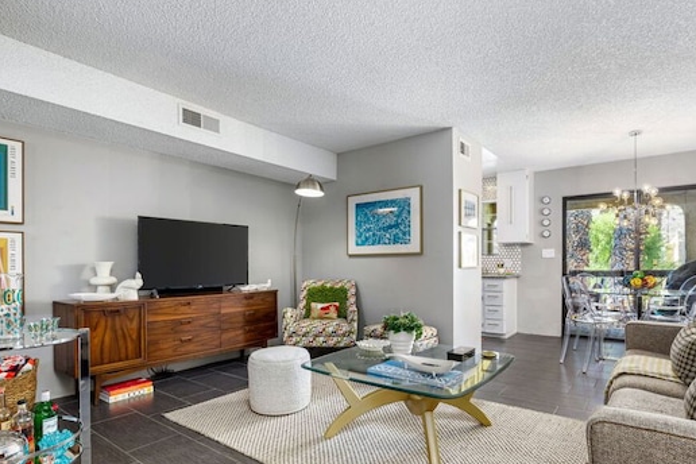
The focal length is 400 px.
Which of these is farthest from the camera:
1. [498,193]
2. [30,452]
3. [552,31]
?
[498,193]

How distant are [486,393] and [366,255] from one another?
201 centimetres

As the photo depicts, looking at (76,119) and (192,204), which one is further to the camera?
(192,204)

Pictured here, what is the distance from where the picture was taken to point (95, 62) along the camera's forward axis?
2807 mm

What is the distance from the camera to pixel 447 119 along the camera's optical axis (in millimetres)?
3854

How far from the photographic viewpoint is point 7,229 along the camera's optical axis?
304 centimetres

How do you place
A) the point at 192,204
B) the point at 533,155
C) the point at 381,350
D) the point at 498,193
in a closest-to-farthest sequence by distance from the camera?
the point at 381,350 → the point at 192,204 → the point at 533,155 → the point at 498,193

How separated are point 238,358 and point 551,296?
4567 millimetres

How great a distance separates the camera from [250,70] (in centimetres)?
291

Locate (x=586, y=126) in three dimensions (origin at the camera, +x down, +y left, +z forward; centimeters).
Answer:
(-108, -245, 403)

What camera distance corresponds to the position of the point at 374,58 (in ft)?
8.88

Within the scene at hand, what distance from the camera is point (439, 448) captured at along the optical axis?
2.27 meters

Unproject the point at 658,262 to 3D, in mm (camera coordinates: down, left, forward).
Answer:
(413, -4217, 5283)

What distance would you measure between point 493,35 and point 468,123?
5.30 feet

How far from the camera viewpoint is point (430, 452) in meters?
2.06

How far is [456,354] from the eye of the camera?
101 inches

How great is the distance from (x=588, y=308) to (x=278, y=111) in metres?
3.96

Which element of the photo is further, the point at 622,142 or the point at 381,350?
the point at 622,142

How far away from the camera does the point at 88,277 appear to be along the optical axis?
11.5 ft

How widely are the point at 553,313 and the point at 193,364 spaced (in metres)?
5.00

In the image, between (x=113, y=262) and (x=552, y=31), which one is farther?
(x=113, y=262)

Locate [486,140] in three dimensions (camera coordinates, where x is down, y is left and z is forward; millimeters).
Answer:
(-1064, -1624, 4622)

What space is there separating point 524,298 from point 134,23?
5.97 m
